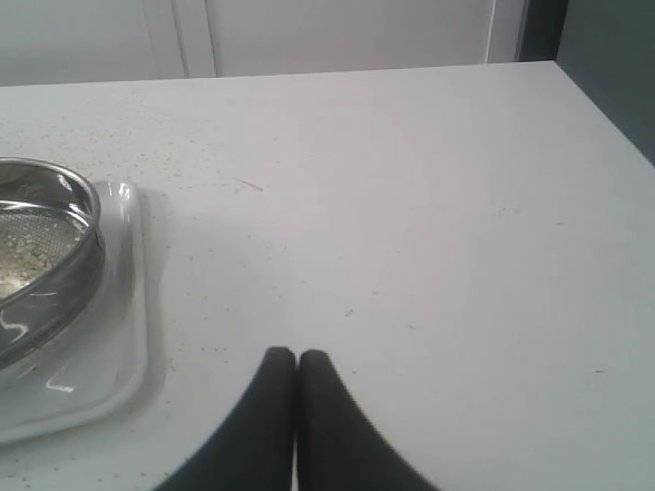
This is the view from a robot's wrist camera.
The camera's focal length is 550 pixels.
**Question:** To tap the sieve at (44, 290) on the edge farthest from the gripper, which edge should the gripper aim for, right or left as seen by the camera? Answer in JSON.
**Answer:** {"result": "left"}

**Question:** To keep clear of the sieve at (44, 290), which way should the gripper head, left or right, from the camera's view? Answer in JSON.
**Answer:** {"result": "right"}

